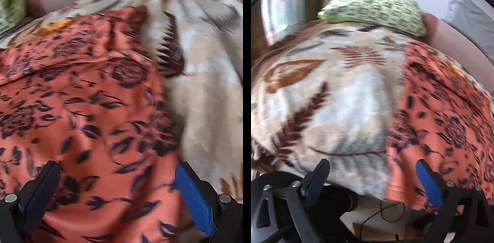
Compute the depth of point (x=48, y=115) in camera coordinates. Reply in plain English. The range from the camera to point (x=48, y=115) is 9.6 inches.
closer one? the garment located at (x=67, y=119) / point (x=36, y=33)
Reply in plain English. Between the garment located at (x=67, y=119) and point (x=36, y=33), the lens is nearest to the garment located at (x=67, y=119).
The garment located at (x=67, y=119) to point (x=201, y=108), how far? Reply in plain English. The distance of the garment located at (x=67, y=119) from point (x=201, y=108) is about 6.8 inches.
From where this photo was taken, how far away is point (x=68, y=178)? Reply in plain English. From where the picture was taken, point (x=68, y=178) is about 6.9 inches away.
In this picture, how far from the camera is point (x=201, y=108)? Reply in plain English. Point (x=201, y=108) appears at a camera distance of 7.0 inches.
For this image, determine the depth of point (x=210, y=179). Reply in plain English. The estimated depth of point (x=210, y=179) from the camera is 6.4 inches.
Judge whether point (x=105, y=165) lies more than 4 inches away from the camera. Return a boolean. True
